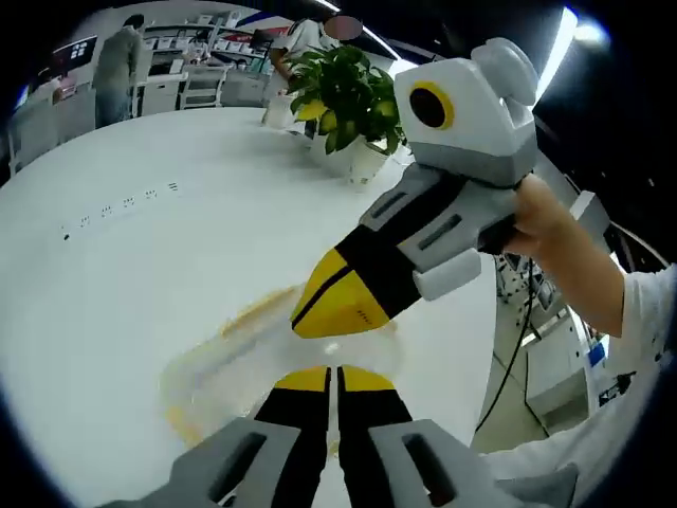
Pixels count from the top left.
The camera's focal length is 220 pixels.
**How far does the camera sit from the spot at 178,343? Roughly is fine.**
16 centimetres

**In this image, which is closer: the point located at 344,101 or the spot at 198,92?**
The point located at 344,101

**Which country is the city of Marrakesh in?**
Marrakesh is in Morocco.

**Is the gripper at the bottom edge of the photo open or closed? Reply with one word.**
Closed

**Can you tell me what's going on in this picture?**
A hand holds a grey, black and yellow gripper device over a round white table with a clear plastic container and leafy green plants on it, while another gripper shows at the bottom edge and people stand in the background.

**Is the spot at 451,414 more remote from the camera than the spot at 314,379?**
Yes

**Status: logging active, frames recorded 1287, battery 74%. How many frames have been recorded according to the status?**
The status says 1287 frames have been recorded.

